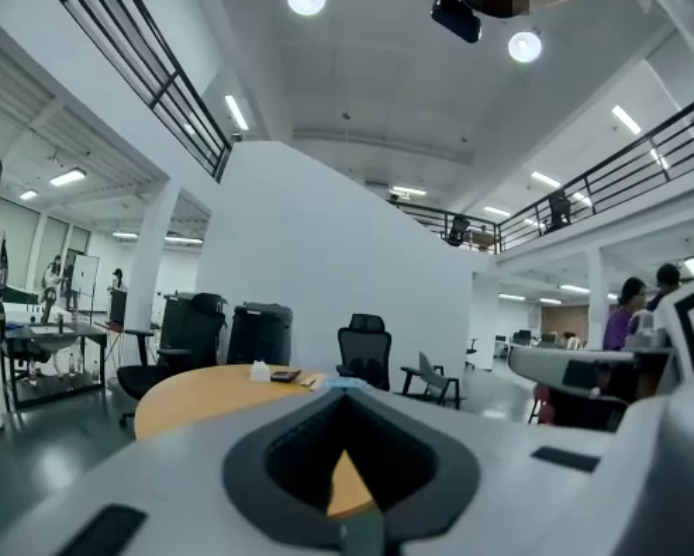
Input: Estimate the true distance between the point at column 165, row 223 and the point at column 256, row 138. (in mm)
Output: 4035 mm
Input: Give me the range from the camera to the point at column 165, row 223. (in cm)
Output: 188.7 cm
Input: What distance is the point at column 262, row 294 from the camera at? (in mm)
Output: 2495 mm
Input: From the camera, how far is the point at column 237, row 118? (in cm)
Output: 400.5 cm
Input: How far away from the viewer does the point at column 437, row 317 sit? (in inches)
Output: 106.2 in
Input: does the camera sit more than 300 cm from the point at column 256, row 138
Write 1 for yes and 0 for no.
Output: 1
